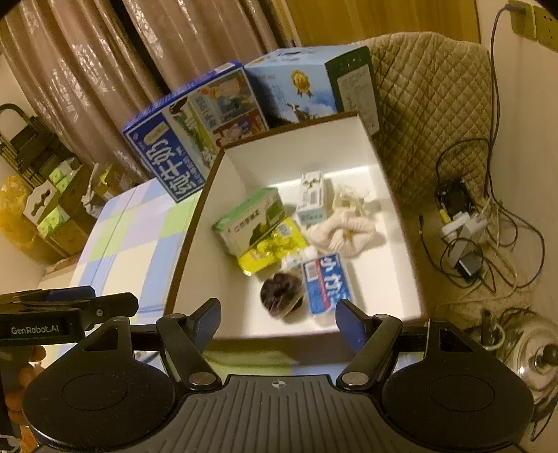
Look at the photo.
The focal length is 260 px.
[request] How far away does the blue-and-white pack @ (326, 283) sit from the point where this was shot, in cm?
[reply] Roughly 30.8 centimeters
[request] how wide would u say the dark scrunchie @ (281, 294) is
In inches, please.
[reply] Roughly 2.3 inches
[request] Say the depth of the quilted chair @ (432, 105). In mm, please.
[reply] Roughly 509 millimeters
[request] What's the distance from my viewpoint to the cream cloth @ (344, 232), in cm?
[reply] Roughly 33.2 centimeters
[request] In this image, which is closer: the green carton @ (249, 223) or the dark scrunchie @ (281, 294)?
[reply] The dark scrunchie
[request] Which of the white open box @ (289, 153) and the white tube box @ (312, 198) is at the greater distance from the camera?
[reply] The white open box
